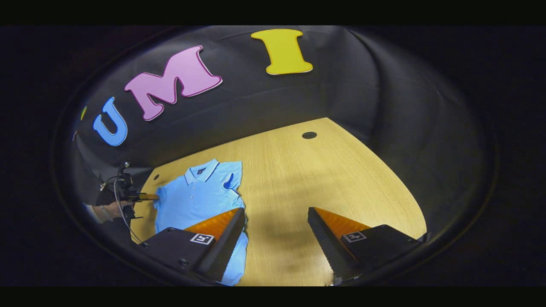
1. How far is the shirt @ [196, 200] to the point at [217, 229]?
(a) 7 inches
(b) 10 inches
(c) 15 inches
c
2. Can you tell me whether the shirt @ [196, 200] or the point at [293, 247] is closer to the camera?
(a) the point at [293, 247]
(b) the shirt @ [196, 200]
a
3. Give the depth of the point at [336, 114] relative to the camera.
(a) 168 inches
(b) 89 inches
(c) 47 inches
(d) 25 inches
d
4. Where along the depth axis is the point at [217, 229], counting from the camera?
(a) 2 inches
(b) 4 inches
b
5. What's the range from the camera to the point at [200, 83]?
(a) 15 inches
(b) 24 inches
a
6. Between the point at [364, 90] and the point at [276, 223], what's closest to the camera?
(a) the point at [276, 223]
(b) the point at [364, 90]
a
